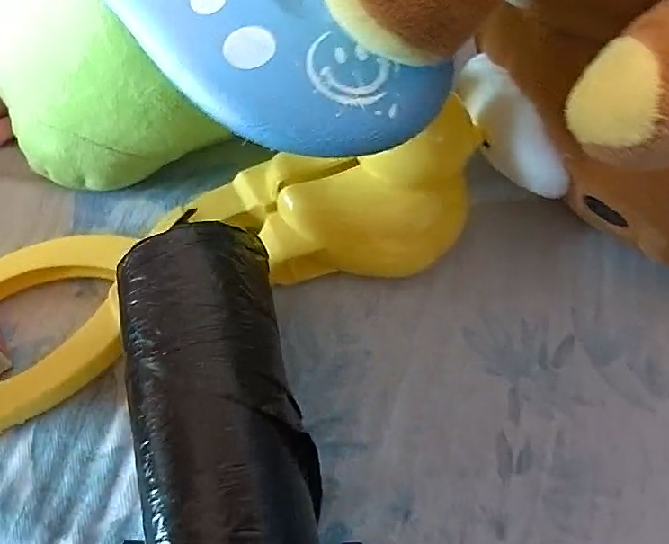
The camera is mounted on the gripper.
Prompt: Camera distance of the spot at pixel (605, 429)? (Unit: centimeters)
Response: Approximately 15.8 cm.

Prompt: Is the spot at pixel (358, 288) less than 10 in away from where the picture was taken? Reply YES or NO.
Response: YES.

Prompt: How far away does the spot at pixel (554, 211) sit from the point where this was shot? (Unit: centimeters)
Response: Approximately 20.8 cm.

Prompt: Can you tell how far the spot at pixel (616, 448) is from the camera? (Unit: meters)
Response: Approximately 0.154 m.

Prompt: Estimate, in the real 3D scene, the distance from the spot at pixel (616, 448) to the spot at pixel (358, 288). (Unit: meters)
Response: Approximately 0.099 m.

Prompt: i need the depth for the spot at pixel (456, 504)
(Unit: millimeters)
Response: Approximately 142 mm.

